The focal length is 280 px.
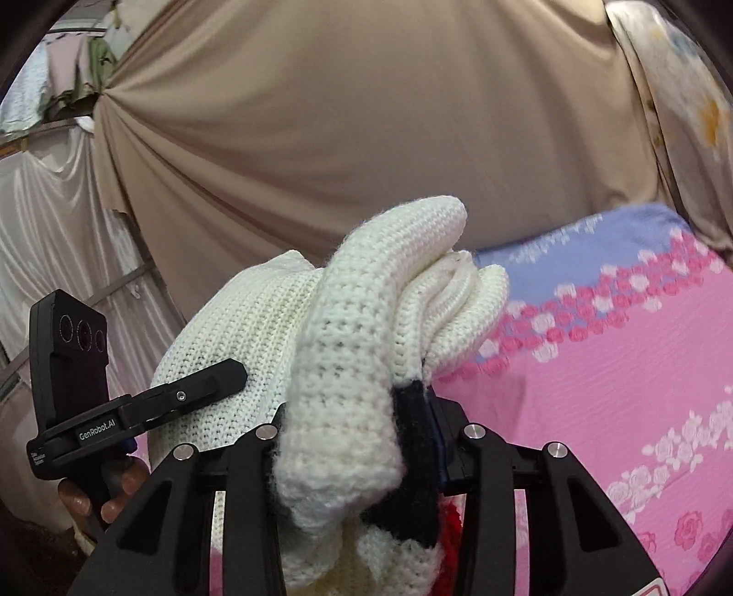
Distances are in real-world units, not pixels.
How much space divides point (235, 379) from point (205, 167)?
2.185ft

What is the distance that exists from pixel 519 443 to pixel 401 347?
23.7cm

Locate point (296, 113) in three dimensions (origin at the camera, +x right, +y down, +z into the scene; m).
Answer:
(-0.145, -0.390, 0.464)

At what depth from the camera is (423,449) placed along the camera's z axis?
76 millimetres

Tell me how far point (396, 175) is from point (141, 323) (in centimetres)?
93.5

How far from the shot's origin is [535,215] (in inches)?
19.58

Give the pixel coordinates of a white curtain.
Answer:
[51,239]

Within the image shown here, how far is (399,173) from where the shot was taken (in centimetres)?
51.5

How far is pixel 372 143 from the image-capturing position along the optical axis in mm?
488

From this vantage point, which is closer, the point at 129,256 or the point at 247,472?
the point at 247,472

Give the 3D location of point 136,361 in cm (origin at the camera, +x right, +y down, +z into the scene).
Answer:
(-77.8, 18.2, 71.2)

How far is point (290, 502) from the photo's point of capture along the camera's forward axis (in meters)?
0.064

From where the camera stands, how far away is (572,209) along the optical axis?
45.8 cm

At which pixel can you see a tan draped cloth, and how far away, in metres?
[344, 129], 0.476 metres

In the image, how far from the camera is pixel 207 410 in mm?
134

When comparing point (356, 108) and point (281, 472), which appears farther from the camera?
point (356, 108)

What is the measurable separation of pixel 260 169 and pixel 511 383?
0.624m

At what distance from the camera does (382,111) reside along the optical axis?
447mm

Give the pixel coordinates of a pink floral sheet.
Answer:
(619, 367)

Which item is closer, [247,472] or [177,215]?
[247,472]
